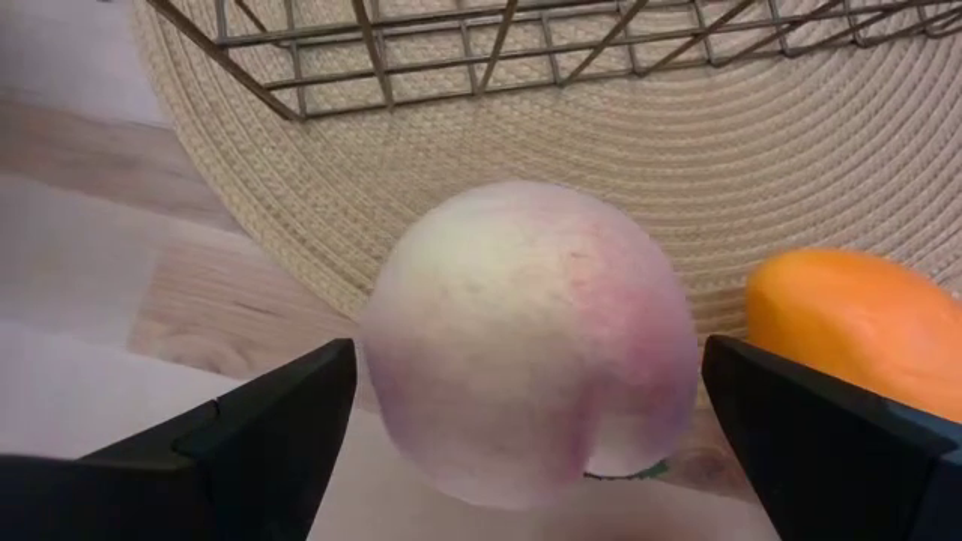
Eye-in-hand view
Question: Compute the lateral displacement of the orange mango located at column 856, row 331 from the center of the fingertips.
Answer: right by 77 mm

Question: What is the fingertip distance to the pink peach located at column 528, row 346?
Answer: 15 mm

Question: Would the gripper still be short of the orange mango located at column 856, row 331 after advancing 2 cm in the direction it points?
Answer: no

